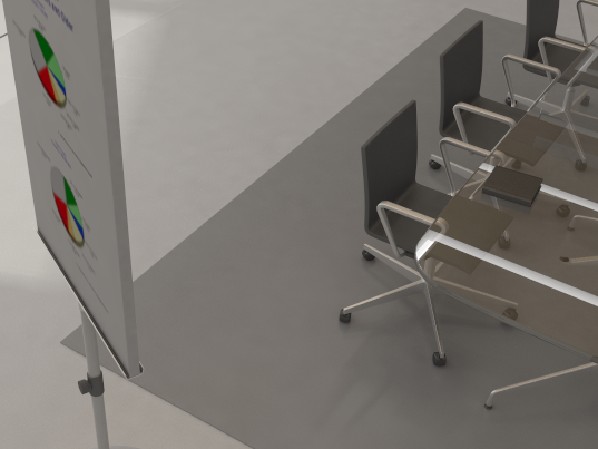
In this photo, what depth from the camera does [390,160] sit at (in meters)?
3.88

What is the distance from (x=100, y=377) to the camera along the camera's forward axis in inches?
110

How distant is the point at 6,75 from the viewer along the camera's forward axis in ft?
17.3

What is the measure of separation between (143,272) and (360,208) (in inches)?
43.2

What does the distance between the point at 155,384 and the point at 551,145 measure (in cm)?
180

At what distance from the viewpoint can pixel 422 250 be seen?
10.9ft

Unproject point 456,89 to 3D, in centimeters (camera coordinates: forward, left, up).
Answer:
(447, -71, 61)

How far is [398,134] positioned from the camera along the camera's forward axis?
389cm

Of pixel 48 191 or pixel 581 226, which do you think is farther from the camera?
pixel 581 226

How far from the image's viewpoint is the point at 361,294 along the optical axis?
4.22 metres

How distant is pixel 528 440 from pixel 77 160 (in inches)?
84.7

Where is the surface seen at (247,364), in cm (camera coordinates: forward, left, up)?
(386, 20, -55)

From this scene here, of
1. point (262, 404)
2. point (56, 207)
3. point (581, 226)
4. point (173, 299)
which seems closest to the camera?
point (56, 207)

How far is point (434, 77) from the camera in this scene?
5752 mm

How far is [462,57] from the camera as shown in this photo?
4453mm

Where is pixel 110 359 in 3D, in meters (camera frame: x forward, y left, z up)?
(3.85, 0.74, -0.53)

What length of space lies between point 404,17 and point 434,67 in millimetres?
673

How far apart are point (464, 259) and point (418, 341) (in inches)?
31.4

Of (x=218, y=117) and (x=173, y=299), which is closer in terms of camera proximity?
(x=173, y=299)

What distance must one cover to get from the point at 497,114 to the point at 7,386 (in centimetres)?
228

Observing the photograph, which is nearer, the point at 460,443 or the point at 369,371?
the point at 460,443

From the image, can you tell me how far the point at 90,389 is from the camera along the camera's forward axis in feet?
9.21

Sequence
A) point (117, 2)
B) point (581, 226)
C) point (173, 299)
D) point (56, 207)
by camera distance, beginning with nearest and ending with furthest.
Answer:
point (56, 207), point (581, 226), point (173, 299), point (117, 2)
